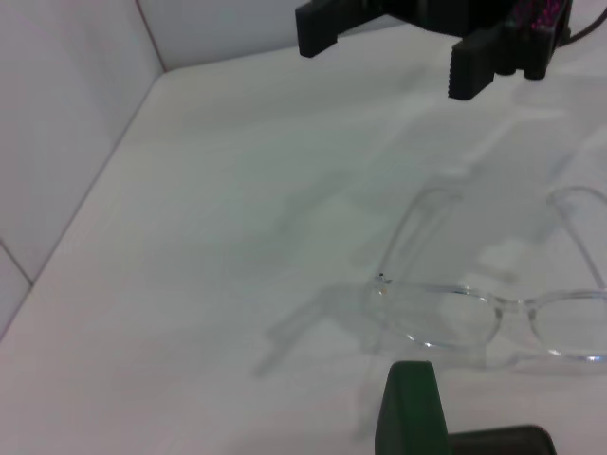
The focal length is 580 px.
Quick one: depth of point (x=153, y=261)? -> Looks like 46.0 cm.
Estimate the camera's range to point (x=60, y=15). -> Its depth is about 53.2 cm.
What's nearer the camera in this picture, point (x=138, y=365) or point (x=333, y=209)? -> The nearer one is point (x=138, y=365).
I need the depth offset of point (x=170, y=92) relative to point (x=72, y=276), please. -> 23.6 cm farther.
